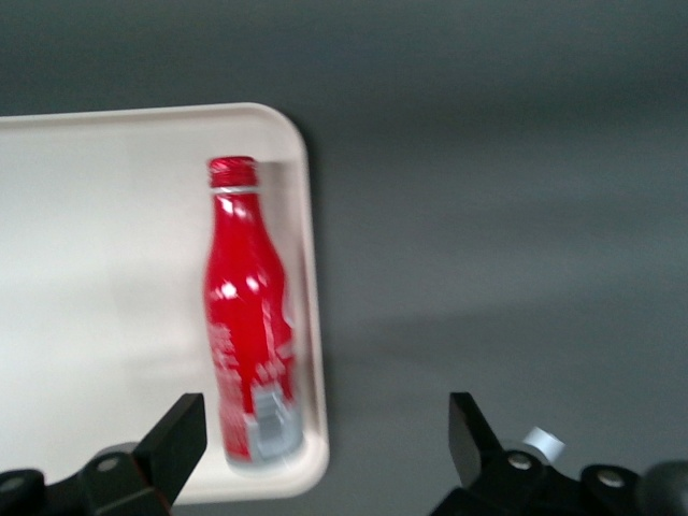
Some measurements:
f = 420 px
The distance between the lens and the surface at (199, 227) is 28 cm.
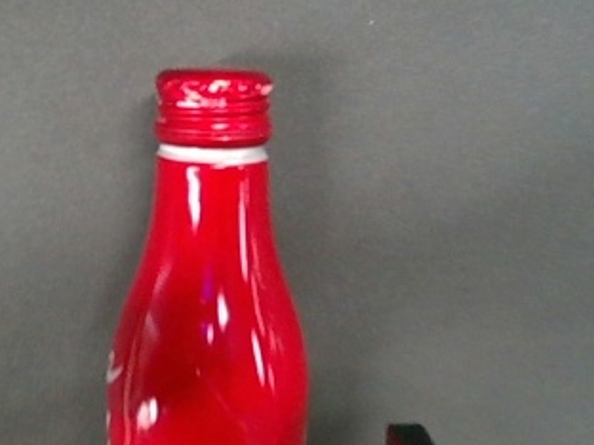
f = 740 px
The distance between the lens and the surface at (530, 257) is 22 cm.
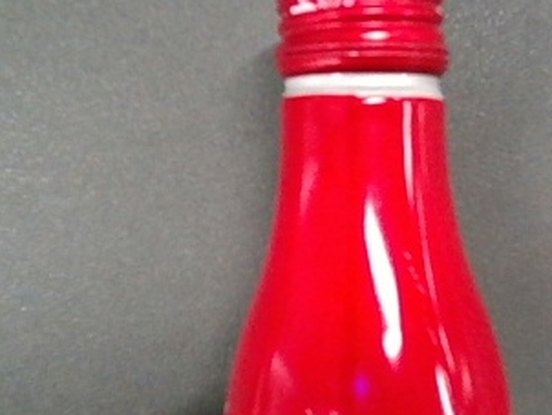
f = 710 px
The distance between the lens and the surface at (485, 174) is 14 cm.
